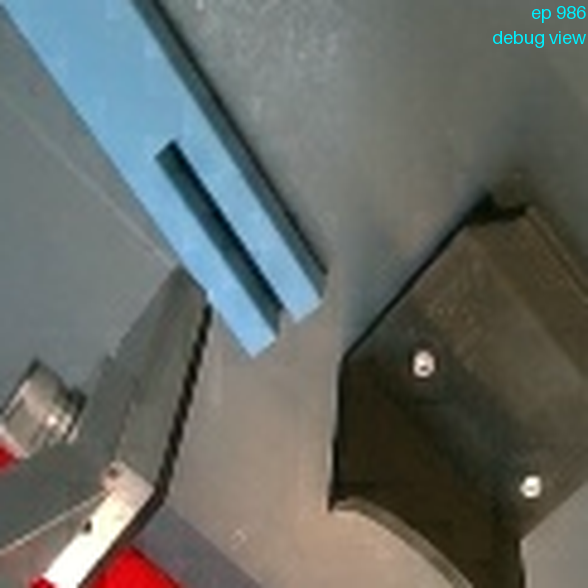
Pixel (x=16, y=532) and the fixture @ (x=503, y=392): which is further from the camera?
the fixture @ (x=503, y=392)
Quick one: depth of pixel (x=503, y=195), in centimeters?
Approximately 30.4 cm.
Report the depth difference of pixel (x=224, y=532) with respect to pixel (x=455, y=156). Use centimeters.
Around 9.4 cm deeper.
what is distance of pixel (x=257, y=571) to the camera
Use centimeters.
I'd say 40.4 cm.
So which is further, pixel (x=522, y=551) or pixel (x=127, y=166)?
I think pixel (x=522, y=551).
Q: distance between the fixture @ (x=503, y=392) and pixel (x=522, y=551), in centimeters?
They're about 8.6 cm apart.
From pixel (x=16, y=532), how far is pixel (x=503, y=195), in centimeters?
The distance is about 24.5 cm.
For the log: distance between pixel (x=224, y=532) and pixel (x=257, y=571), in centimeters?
2.7 cm or so.
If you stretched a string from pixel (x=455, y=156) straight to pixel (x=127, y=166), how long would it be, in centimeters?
Estimated: 12.8 cm.
